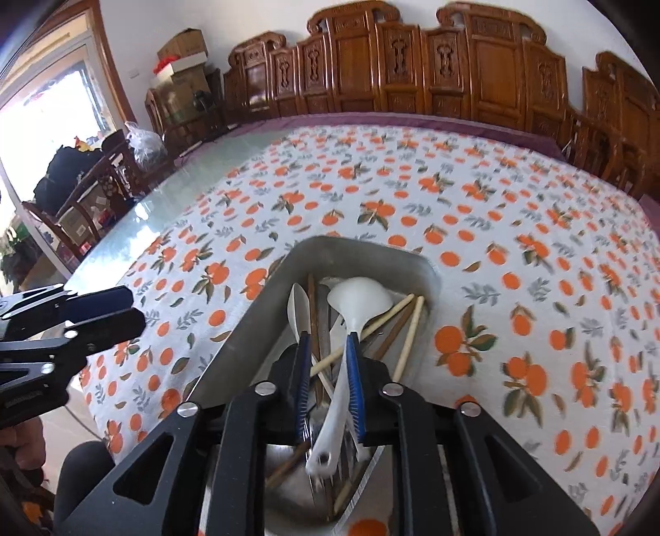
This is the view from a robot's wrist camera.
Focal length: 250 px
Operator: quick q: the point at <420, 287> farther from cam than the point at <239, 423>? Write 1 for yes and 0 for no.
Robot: 1
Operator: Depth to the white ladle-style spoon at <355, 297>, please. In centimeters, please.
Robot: 19.6 cm
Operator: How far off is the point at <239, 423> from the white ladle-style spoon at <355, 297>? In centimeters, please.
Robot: 14.5 cm
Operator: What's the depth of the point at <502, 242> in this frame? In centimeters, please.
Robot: 24.1 cm
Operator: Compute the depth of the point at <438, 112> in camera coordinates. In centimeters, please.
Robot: 90.7 cm
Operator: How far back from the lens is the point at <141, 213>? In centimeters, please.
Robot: 54.2 cm
